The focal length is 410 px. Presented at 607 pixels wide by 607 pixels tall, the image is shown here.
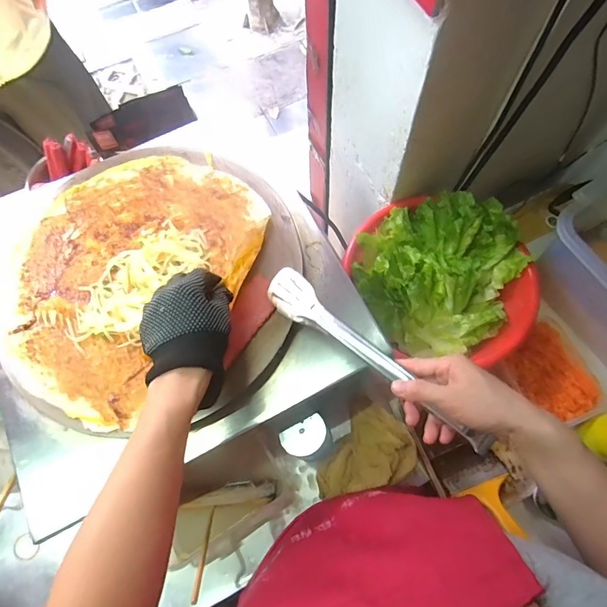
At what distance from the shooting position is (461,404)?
14.48 inches

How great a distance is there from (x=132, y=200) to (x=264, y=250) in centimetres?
19.9

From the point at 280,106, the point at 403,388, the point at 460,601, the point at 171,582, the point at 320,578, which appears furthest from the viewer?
the point at 280,106

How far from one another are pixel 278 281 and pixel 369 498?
0.251 m

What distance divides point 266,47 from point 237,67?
0.235 meters

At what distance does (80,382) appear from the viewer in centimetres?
47.6

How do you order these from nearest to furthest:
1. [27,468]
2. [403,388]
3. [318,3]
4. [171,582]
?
[403,388] → [27,468] → [171,582] → [318,3]

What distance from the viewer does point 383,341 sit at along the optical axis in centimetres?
50.7

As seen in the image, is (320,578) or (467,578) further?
(320,578)

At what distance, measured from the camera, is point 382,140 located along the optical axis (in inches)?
23.77

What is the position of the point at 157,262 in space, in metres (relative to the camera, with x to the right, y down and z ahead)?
(-0.182, -0.052, 0.512)

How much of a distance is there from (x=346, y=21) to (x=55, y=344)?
1.867 ft

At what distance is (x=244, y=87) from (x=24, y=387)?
2.437 metres

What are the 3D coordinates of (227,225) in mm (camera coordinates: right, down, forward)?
(-100, -102, 536)

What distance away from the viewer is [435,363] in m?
0.409

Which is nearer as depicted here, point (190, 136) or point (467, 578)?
point (467, 578)

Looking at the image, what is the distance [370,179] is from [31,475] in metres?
0.642

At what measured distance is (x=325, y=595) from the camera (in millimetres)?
250

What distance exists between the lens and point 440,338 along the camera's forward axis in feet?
2.073

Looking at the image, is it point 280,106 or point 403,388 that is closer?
point 403,388

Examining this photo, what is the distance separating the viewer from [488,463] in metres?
0.598

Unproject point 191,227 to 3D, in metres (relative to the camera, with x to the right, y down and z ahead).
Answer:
(-0.147, -0.100, 0.541)

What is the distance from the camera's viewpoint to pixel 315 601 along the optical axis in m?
0.246
